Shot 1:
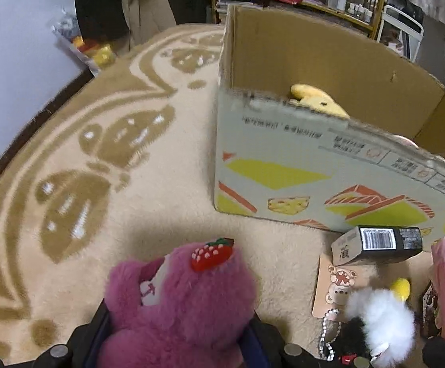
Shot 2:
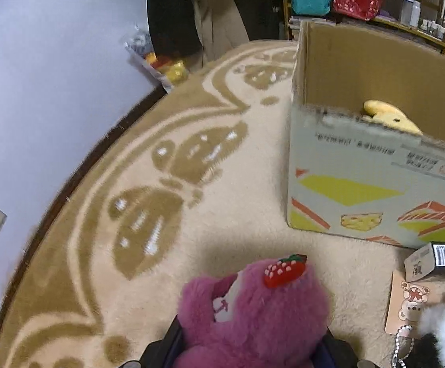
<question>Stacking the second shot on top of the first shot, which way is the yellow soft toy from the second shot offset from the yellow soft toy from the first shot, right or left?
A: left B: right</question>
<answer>B</answer>
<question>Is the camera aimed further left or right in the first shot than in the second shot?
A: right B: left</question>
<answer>A</answer>
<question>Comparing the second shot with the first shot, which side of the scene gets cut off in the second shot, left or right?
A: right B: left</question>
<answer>A</answer>
